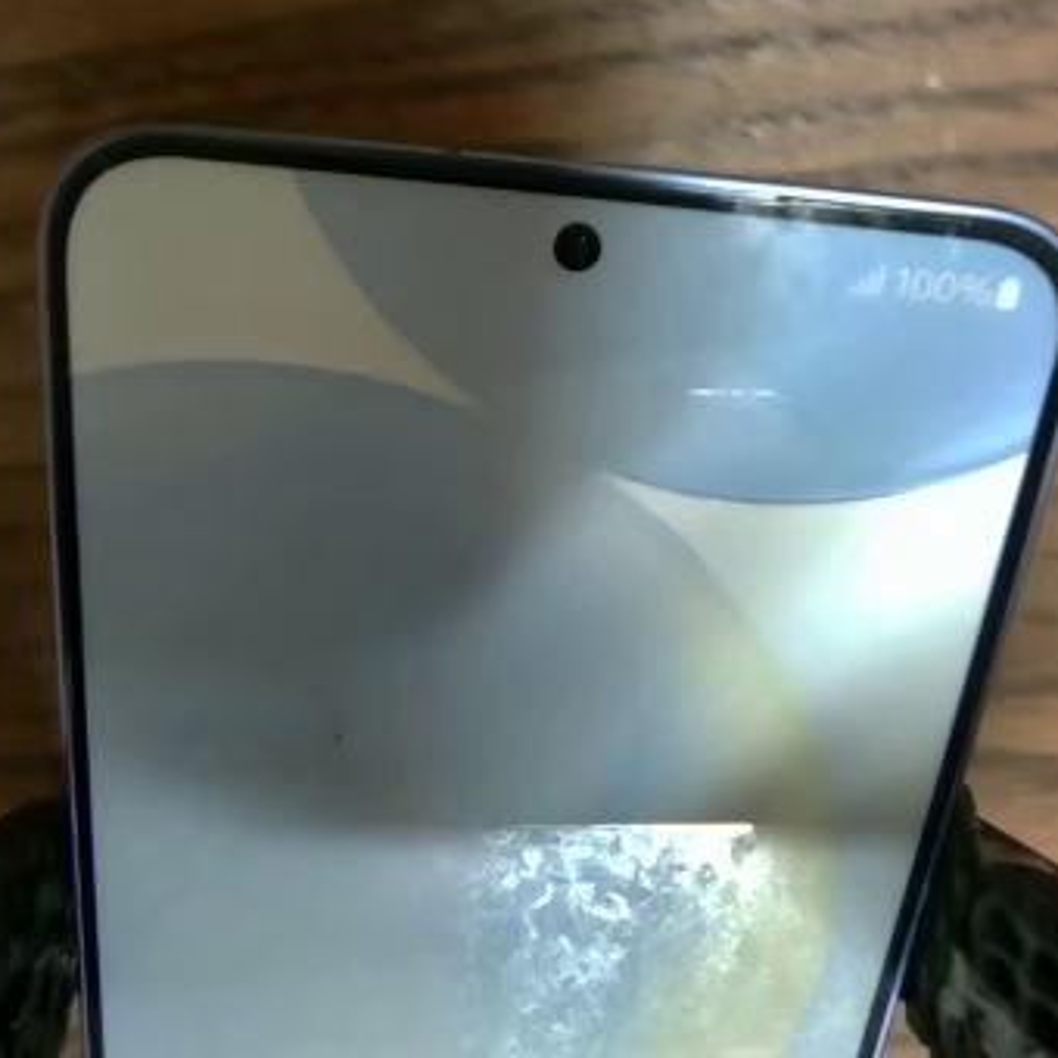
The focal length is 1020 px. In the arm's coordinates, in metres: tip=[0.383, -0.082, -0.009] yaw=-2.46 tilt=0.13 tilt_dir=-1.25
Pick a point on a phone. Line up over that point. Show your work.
Phone: at (552, 446)
Spot straight below the gripper: (500, 857)
Error right in the image ≈ 0.003 m
Error up in the image ≈ 0.042 m
Image right, in the arm's axes = (cos(yaw), sin(yaw)) = (cos(-2.46), sin(-2.46)) = (-0.777, -0.630)
Image up, in the arm's axes = (-sin(yaw), cos(yaw)) = (0.630, -0.777)
Move = error right · image right + error up · image up = 0.003 · (-0.777, -0.630) + 0.042 · (0.630, -0.777) = (0.024, -0.035) m
Target = tip + move = (0.383, -0.082) + (0.024, -0.035) = (0.407, -0.117) m
Distance to move = √(0.024² + (-0.035)²) = 0.042 m
Lined up already (within 0.02 m)? 0.042 ≥ 0.02, so no
